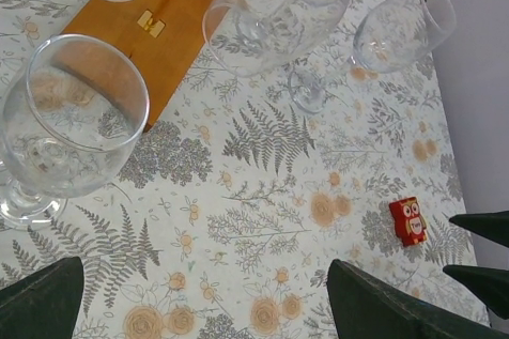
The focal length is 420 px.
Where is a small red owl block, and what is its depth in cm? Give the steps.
Position in the image: (409, 222)
Edges: (403, 200), (415, 244)
Apparent size = √((415 - 403)² + (244 - 200)²) = 46 px
True size ≈ 6.8 cm
Depth = focal length · true size / apparent size = 420 · 6.8 / 46 = 62.1 cm
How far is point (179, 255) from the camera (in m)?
0.434
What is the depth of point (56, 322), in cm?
12.4
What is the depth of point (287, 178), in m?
0.536
